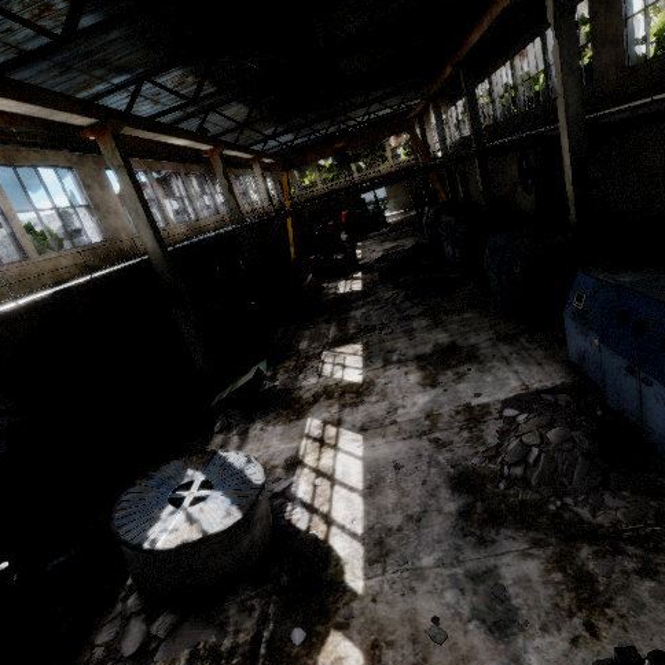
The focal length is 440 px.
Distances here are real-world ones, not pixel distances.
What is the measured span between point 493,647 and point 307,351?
33.8 ft

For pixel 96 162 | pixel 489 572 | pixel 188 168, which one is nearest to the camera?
pixel 489 572

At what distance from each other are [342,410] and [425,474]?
9.98 ft

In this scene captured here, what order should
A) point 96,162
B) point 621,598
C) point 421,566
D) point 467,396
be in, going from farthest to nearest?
point 96,162 > point 467,396 > point 421,566 > point 621,598

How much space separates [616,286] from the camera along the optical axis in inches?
262

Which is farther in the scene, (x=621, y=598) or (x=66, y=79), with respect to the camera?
(x=66, y=79)

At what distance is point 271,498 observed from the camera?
7.16 meters

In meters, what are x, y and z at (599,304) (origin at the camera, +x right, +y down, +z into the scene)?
(4.25, -0.43, 7.00)

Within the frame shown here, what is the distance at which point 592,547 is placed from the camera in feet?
15.2

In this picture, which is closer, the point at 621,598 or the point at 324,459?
the point at 621,598

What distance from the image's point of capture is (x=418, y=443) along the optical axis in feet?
24.3

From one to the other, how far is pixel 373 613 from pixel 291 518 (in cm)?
216

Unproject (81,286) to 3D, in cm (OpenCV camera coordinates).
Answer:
(-604, -107, 1069)

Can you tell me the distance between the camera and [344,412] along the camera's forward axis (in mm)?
9202

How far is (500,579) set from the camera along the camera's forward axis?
4.61m

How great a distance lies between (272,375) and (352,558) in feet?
24.8

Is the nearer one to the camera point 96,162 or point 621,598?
point 621,598

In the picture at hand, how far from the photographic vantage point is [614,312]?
6.42 metres

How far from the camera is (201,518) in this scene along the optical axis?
5.56 m

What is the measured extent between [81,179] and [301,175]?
51.9 meters

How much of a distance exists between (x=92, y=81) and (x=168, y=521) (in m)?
14.7

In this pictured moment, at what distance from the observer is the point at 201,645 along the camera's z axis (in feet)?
16.2

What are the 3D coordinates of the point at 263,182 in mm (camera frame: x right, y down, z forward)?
(-4808, -10301, 31041)
